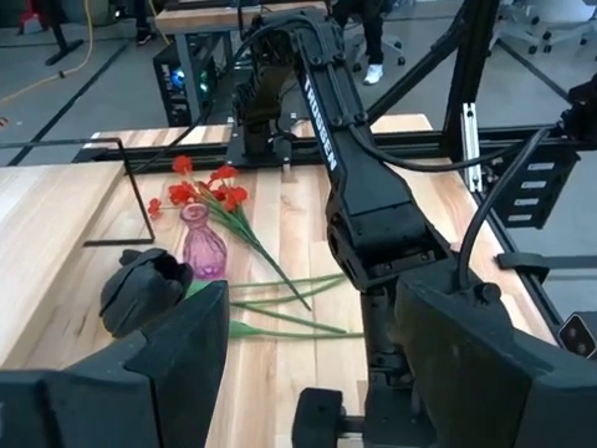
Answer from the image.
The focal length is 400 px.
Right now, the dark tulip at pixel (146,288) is 8.3 centimeters from the gripper tips.
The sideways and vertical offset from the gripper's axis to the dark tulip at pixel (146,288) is 6.4 centimeters left and 2.3 centimeters down.
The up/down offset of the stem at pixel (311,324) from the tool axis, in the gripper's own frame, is 22.6 centimeters down.
